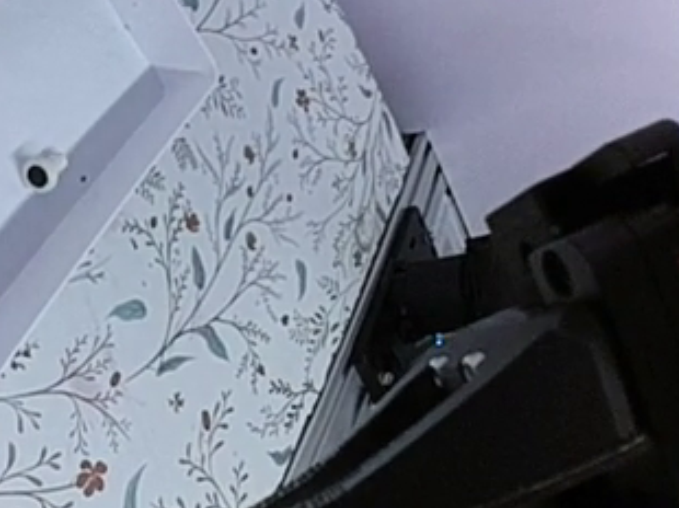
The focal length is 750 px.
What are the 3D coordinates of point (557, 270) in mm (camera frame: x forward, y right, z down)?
(114, 34, 3)

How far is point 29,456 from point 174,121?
0.174m

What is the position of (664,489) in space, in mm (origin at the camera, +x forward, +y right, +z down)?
(100, 48, 35)

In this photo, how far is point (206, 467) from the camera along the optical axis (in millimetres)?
382

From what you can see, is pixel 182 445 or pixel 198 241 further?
pixel 198 241

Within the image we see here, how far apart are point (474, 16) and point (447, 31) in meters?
0.031

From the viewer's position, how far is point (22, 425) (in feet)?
0.925

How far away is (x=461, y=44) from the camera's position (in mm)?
697

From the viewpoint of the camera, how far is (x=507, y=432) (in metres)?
0.101

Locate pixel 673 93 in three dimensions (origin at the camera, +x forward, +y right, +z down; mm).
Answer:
(673, 330, -148)

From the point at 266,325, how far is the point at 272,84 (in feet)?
0.566

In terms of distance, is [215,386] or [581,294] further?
[215,386]

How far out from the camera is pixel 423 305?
0.593 m

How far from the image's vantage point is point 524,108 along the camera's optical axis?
2.379 feet

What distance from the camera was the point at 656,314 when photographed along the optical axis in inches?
4.05

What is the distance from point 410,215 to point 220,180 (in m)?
0.278

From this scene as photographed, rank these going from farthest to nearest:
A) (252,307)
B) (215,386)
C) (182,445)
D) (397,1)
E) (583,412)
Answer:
(397,1) > (252,307) > (215,386) > (182,445) > (583,412)

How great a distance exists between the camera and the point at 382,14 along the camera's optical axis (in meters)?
0.696

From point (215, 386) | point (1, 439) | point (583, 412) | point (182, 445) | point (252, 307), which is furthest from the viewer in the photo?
point (252, 307)

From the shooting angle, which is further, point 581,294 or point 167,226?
point 167,226

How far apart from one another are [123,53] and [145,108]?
0.032 meters

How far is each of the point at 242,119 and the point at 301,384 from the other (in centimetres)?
17.4

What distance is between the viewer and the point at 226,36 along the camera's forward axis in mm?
468
